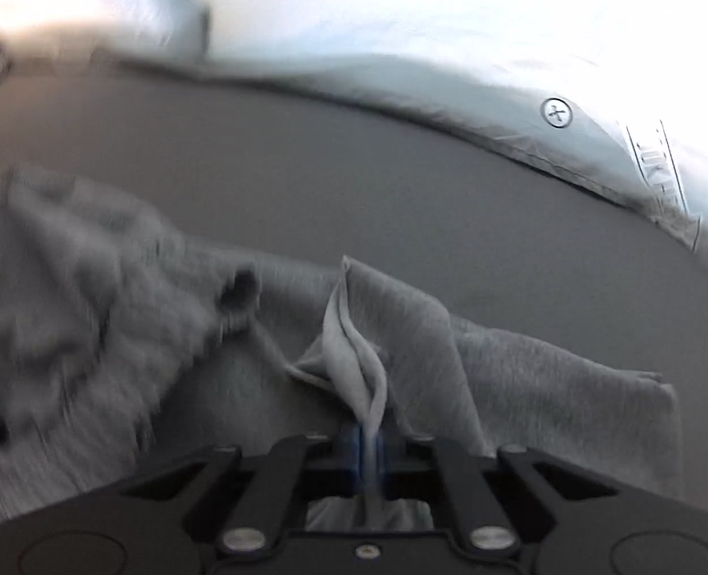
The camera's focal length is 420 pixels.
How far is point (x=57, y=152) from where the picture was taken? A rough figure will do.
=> 31 centimetres.
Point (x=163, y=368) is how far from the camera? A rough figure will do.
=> 13 centimetres.
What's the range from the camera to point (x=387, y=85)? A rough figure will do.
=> 38 centimetres.
